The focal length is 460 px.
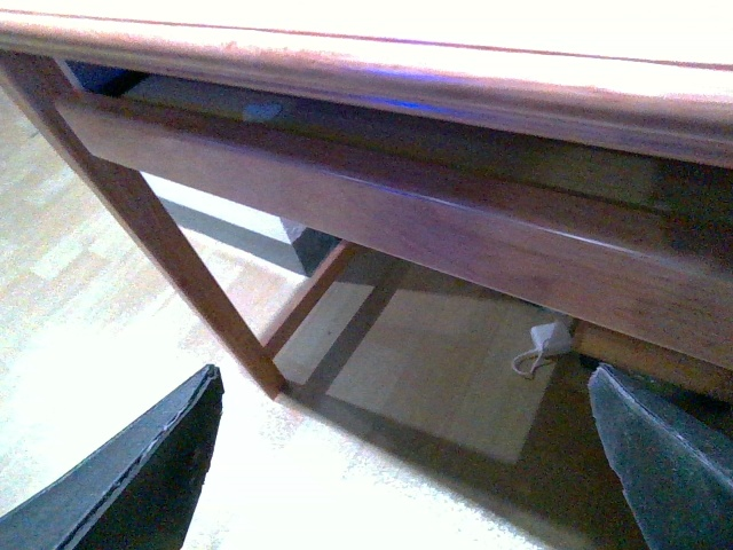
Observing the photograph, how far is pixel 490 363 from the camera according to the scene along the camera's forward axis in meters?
0.888

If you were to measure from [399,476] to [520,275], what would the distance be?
2.262 feet

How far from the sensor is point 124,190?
1.615 ft

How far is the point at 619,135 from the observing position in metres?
0.127

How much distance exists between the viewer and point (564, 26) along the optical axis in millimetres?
138

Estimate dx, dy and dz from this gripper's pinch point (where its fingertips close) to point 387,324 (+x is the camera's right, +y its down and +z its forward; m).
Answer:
(0.037, 0.073, 0.887)

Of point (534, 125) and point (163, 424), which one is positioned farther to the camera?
point (534, 125)

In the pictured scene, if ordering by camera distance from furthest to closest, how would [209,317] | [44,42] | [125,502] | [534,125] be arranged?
[209,317], [44,42], [534,125], [125,502]

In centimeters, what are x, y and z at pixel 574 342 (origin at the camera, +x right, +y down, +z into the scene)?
(39.5, 11.7, 86.4)

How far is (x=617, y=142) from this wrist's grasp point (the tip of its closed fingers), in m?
0.093

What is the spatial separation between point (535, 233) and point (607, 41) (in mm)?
64

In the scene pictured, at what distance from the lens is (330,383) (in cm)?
92.4

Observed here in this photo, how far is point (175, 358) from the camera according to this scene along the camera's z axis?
1042 millimetres

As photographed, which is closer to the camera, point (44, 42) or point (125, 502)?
point (125, 502)

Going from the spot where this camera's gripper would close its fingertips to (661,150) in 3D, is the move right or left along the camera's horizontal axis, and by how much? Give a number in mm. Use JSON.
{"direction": "right", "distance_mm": 73}

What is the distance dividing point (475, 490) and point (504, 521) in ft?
0.200

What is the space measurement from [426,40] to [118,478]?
0.146 m

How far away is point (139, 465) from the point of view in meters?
0.069

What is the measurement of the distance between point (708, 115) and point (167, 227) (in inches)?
21.96

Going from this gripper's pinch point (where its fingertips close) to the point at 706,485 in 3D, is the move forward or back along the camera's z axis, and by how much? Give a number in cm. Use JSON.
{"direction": "back", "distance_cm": 2.9}

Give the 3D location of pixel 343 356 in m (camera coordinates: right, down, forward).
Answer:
(-0.050, 0.160, 0.957)

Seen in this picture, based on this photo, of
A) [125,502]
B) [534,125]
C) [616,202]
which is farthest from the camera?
[616,202]

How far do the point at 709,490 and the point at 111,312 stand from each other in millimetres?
1314

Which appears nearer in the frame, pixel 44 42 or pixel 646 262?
pixel 646 262

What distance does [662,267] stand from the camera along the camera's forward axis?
148 millimetres

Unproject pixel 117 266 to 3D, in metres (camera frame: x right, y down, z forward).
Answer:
(-0.706, -0.040, 1.284)

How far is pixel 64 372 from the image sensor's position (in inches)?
42.31
